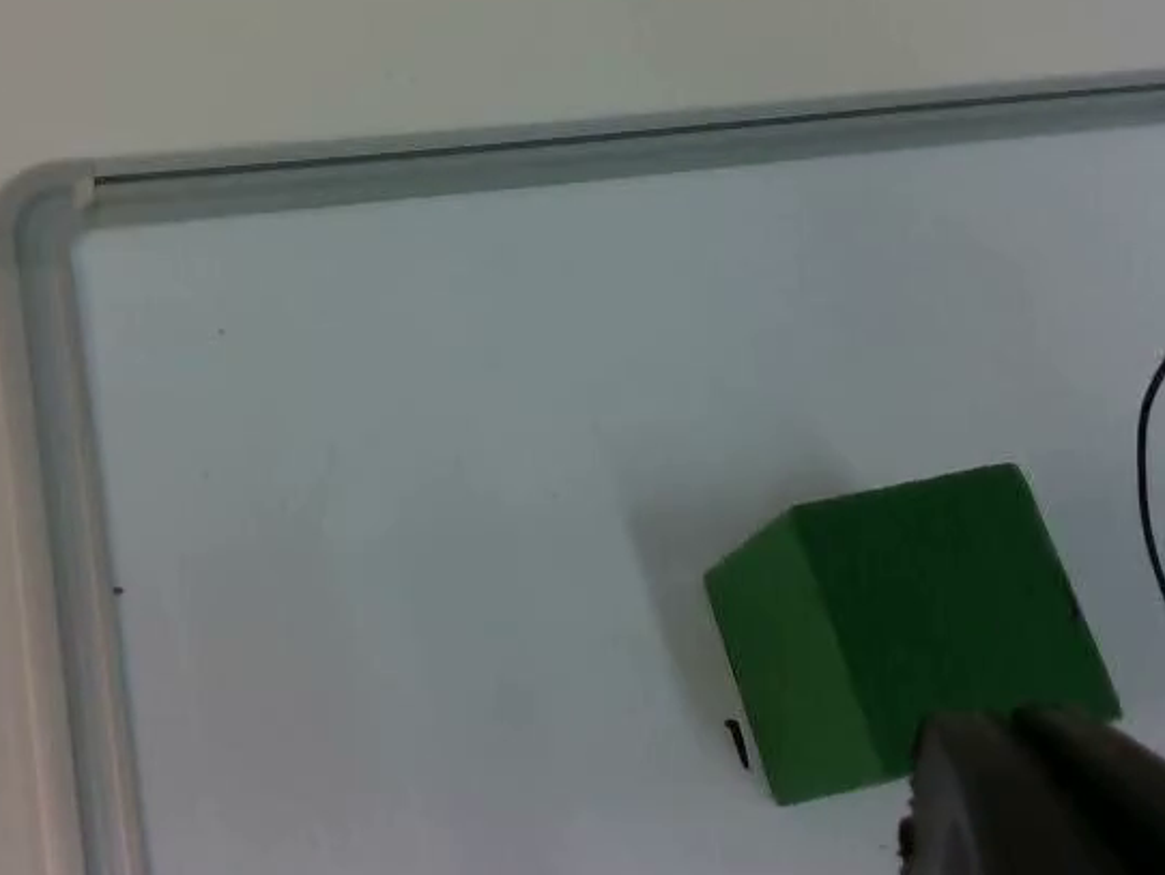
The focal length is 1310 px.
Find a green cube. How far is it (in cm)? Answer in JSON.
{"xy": [912, 628], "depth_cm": 23.5}
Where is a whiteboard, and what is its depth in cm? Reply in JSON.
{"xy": [400, 547], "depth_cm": 28.6}
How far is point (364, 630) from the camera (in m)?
0.278
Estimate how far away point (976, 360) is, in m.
0.330
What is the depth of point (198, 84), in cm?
32.3
